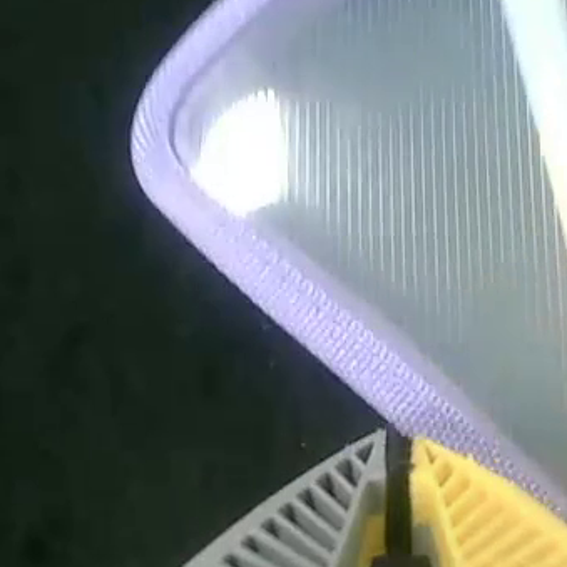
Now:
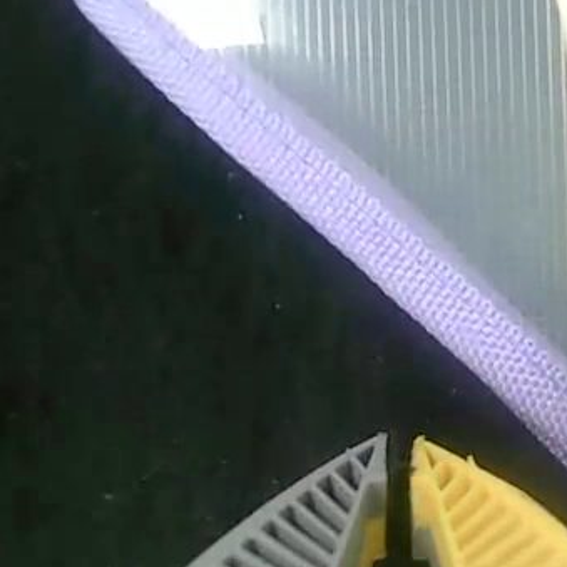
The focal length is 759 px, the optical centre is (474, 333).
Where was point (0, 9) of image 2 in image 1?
[72, 184]
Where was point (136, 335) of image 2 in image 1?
[173, 469]
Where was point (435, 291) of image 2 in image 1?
[445, 428]
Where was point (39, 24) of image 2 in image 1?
[105, 197]
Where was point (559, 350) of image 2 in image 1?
[558, 482]
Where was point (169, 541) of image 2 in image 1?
out of view
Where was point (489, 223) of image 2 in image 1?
[493, 366]
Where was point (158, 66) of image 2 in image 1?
[207, 233]
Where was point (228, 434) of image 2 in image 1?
hidden
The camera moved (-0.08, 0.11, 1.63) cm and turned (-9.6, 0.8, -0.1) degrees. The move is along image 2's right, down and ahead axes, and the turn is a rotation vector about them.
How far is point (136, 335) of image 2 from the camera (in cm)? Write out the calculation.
In image 1: (173, 469)
Lens distortion: small
Corrected for the turn = (173, 469) rotated by (9.6, -0.8, 0.1) degrees = (165, 340)
Disparity in x = 165 − 136 = 29 px
Pixels from centre = 165 − 474 = -309 px
Depth = (focal length × move right − pixels from centre × move ahead) ÷ disparity = (759 × (-0.08) − (-309) × 1.63) ÷ 29 = (-60.72 − (-503.67)) ÷ 29 = 442.95 ÷ 29 = 15.3 cm
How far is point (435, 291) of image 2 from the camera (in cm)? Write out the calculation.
In image 1: (445, 428)
Lens distortion: small
Corrected for the turn = (445, 428) rotated by (9.6, -0.8, 0.1) degrees = (435, 300)
Disparity in y = 300 − 291 = 9 px, too small to triangulate
Estimated depth ≈ 14.0 cm
